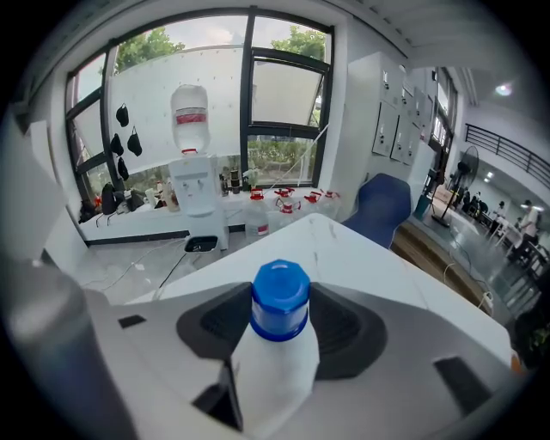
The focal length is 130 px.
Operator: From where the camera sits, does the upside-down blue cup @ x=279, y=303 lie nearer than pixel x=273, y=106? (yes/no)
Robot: yes
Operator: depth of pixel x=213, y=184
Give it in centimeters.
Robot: 85.3 cm
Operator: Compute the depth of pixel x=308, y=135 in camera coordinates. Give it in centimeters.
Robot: 134.1 cm
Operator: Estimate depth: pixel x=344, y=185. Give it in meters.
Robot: 1.206 m
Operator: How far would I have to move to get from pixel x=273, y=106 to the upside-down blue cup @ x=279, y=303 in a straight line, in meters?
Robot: 1.646 m
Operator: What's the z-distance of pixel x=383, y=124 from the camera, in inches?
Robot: 29.1 in
